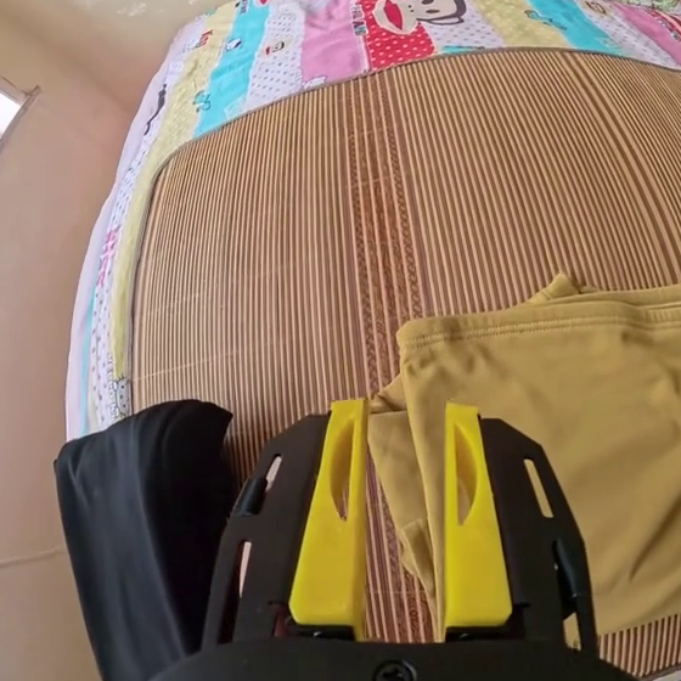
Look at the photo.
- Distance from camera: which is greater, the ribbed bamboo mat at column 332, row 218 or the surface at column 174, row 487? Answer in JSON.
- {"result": "ribbed bamboo mat at column 332, row 218"}
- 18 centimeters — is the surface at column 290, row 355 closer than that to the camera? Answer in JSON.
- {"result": false}
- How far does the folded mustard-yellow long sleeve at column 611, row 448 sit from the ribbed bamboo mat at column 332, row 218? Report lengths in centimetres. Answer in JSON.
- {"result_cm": 37.5}
